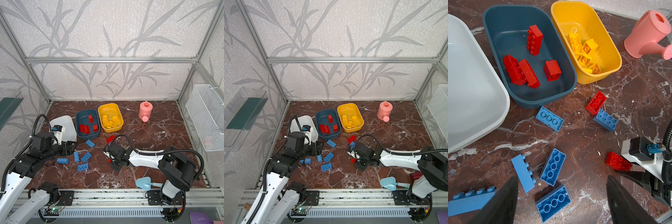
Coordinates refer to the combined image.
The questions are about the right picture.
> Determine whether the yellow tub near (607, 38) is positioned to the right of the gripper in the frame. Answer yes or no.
yes
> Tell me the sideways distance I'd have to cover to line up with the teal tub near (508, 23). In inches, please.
I'd say 5.5 in left.
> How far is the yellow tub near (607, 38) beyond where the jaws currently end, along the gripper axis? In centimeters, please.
Still 38.8 cm.
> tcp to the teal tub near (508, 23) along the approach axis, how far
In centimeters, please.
About 33.6 cm along the axis.
